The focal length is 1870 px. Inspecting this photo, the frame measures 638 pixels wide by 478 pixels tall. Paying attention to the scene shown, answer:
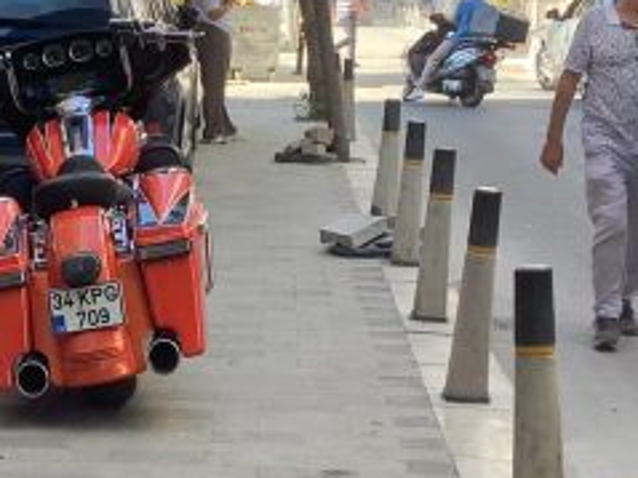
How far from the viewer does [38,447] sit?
6761 mm

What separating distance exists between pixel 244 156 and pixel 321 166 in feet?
3.97

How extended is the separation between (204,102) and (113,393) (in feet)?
41.2

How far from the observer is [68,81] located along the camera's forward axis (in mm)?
8004

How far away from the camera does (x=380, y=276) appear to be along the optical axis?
1108cm

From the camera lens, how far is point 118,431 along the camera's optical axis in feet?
23.1

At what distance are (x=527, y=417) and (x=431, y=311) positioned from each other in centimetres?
413

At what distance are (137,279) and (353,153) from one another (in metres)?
12.4

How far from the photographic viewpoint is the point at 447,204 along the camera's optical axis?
9547 mm

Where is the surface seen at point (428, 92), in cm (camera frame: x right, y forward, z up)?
(156, 2734, 211)

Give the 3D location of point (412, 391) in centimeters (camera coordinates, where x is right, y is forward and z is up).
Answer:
(39, 792, -64)

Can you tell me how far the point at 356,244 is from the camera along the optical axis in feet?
38.6

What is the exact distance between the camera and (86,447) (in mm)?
6774

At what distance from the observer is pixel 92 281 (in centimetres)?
677

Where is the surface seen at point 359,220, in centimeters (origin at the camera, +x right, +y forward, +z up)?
(25, 1222, 12)

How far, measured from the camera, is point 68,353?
6.89m

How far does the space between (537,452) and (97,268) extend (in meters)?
1.96
